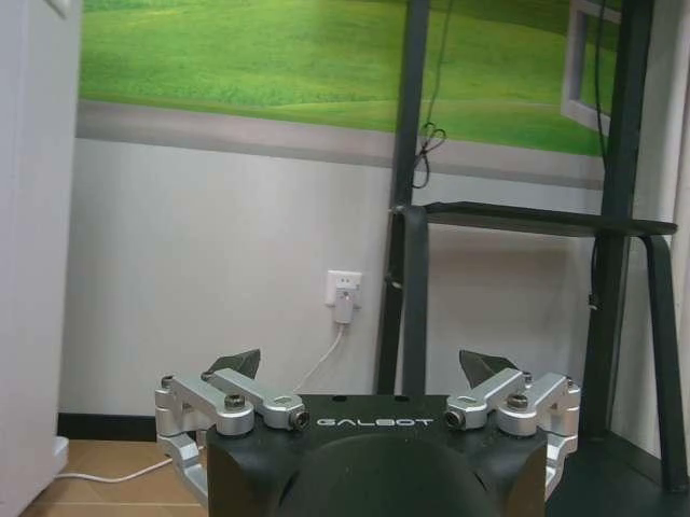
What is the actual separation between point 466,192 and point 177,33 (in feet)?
2.511

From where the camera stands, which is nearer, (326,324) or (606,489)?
(606,489)

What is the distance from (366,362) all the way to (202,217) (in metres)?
0.520

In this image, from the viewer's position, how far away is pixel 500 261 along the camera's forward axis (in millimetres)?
1058

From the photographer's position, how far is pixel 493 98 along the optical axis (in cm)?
103.5

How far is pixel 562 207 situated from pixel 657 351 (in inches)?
15.86

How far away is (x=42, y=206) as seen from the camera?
0.619 meters

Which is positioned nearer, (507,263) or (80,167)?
(80,167)

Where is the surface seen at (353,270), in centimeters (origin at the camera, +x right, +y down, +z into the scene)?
(3.2, 1.9, 101.7)

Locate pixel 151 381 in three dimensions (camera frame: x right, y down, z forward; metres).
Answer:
(-0.435, 0.276, 0.973)

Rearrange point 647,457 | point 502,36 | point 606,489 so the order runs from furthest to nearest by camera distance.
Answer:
1. point 502,36
2. point 647,457
3. point 606,489

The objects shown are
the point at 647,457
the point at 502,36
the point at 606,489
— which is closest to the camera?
the point at 606,489

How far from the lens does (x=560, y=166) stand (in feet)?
3.493

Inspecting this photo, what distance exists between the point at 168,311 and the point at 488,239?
790mm

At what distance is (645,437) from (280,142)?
107.9cm

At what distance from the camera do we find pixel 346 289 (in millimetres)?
1003

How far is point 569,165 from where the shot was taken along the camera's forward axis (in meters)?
1.067

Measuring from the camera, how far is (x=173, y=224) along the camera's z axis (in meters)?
0.966

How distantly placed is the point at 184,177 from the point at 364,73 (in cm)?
48.5

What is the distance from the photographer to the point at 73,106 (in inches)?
26.96

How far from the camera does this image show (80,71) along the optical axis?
0.922 metres

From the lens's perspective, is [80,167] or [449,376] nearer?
[80,167]

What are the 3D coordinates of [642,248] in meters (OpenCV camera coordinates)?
(0.722, -0.035, 1.000)
